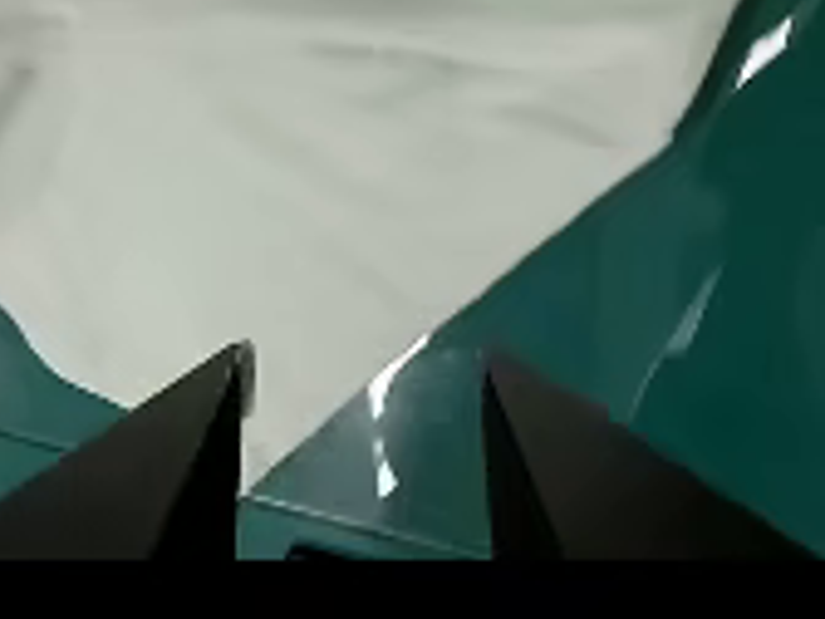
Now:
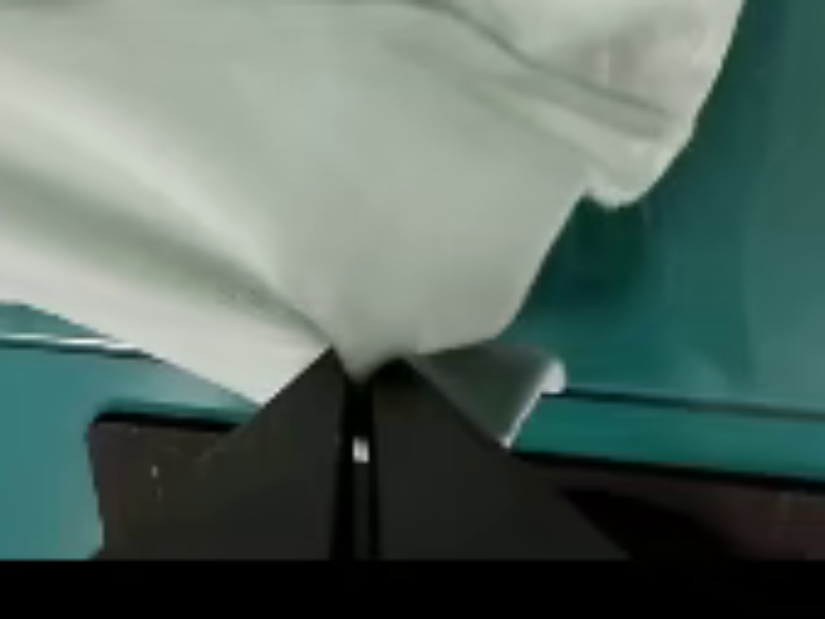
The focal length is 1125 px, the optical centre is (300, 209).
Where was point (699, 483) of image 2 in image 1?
out of view
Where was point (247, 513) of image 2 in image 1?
on the gripper
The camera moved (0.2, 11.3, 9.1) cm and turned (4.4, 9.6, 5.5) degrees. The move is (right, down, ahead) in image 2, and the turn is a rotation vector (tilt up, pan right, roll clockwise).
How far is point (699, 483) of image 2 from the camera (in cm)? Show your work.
In image 1: out of view, so can't triangulate
Estimated depth ≈ 28.3 cm
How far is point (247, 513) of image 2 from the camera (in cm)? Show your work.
In image 1: it moves with the camera, so can't triangulate
Estimated depth ≈ 11.0 cm
